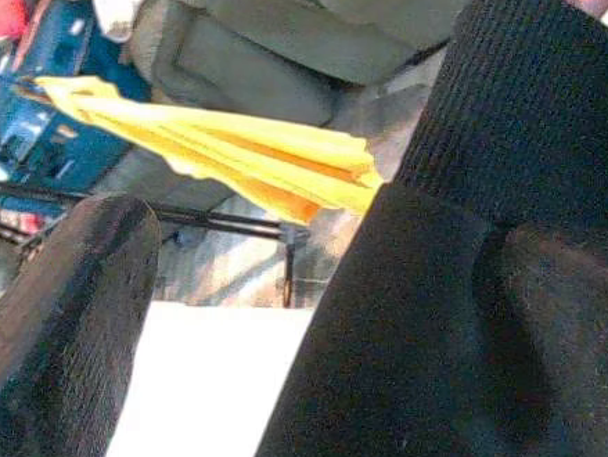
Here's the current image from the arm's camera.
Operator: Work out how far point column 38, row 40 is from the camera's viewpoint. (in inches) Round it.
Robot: Around 44 in.
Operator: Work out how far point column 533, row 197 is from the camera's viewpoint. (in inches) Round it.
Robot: Around 4 in.
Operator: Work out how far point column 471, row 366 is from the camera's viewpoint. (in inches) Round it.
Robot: Around 4 in.
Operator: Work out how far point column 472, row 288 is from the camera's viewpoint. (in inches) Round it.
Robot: Around 4 in.
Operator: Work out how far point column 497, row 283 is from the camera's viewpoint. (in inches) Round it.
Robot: Around 4 in.
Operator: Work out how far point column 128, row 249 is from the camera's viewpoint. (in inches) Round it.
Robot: Around 3 in.
